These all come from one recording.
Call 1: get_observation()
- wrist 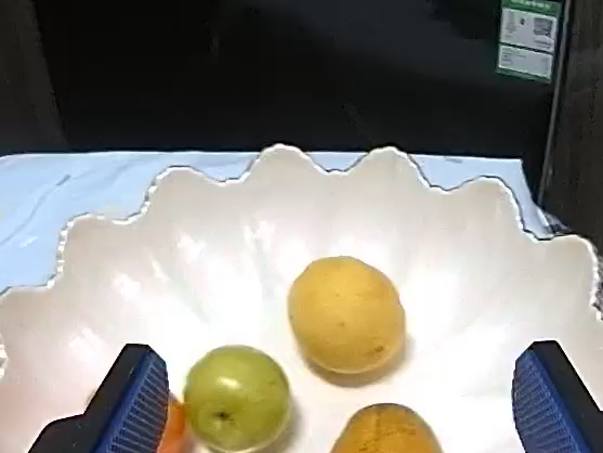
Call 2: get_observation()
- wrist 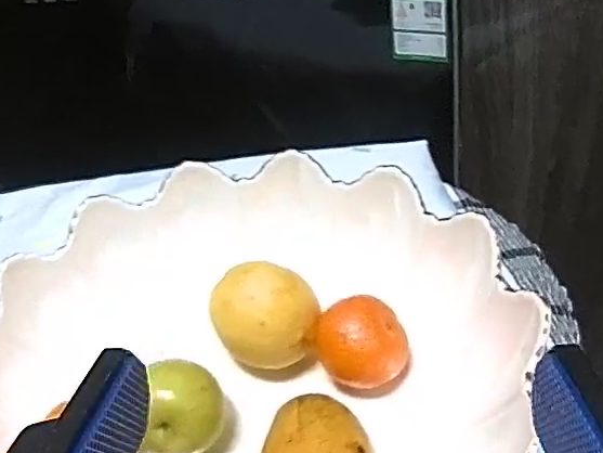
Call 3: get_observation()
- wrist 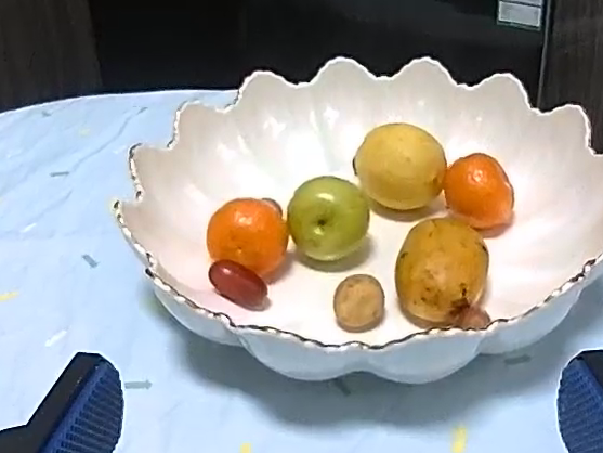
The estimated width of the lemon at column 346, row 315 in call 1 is 5.2 centimeters.
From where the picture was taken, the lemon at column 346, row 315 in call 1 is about 29.1 centimeters away.
